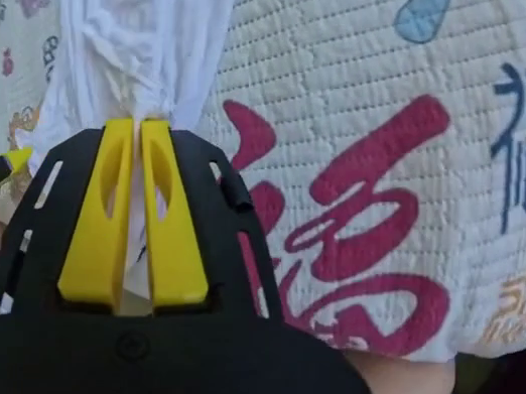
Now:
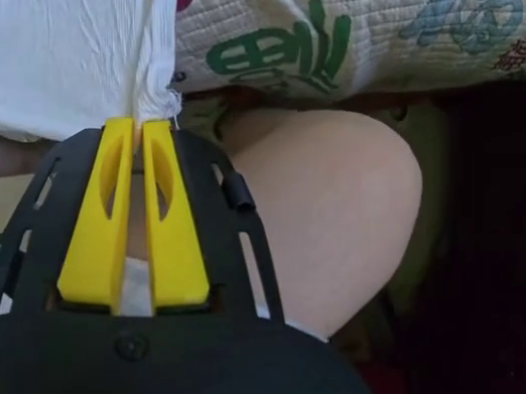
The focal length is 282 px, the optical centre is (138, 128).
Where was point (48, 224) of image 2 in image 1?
on the gripper
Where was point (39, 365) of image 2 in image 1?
on the gripper
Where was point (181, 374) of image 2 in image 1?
on the gripper
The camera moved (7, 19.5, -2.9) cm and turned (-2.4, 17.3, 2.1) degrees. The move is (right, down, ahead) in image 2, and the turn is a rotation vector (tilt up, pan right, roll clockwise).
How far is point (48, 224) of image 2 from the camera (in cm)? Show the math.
In image 1: it moves with the camera, so can't triangulate
Depth ≈ 7.4 cm
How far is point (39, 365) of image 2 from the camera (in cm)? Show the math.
In image 1: it moves with the camera, so can't triangulate
Depth ≈ 4.0 cm
